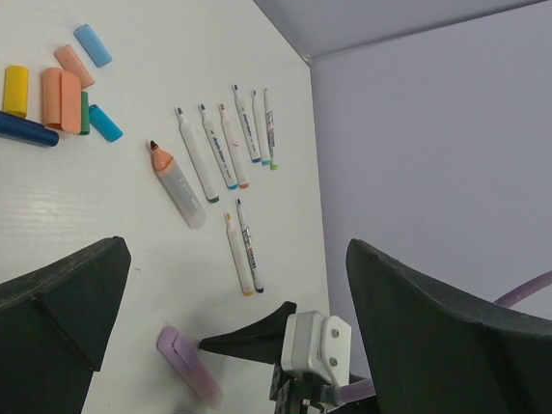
Prompt: How far is the yellow cap at (16,74) from where the fingertips are? [cm]
Response: ~18.4 cm

